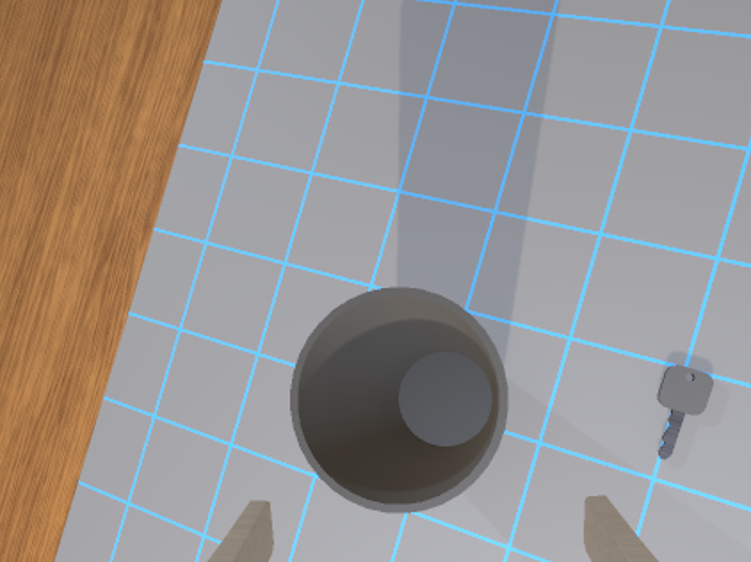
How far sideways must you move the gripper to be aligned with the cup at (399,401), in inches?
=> Left 0.5 inches
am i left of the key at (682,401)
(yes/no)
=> Yes
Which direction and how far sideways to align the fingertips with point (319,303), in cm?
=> Left 5.9 centimeters
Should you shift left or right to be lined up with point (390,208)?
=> Left
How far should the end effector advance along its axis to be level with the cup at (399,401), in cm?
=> Approximately 18.3 centimeters
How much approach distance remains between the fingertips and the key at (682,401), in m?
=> Approximately 0.155 meters
